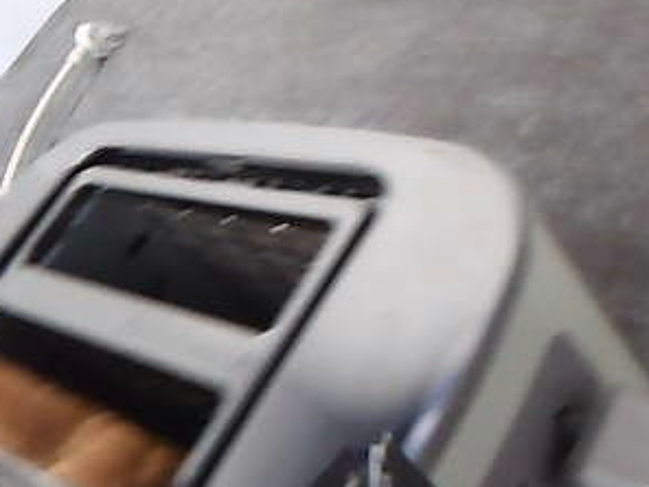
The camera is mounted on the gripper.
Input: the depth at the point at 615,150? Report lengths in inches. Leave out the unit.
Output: 18.7
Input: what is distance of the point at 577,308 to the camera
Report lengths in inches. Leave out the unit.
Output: 9.7
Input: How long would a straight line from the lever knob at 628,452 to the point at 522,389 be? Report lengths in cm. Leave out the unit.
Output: 2.8
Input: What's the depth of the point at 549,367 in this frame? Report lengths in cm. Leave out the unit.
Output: 22.9
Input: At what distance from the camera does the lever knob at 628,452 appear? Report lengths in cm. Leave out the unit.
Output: 22.2
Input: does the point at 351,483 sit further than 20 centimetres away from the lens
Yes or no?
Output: No.
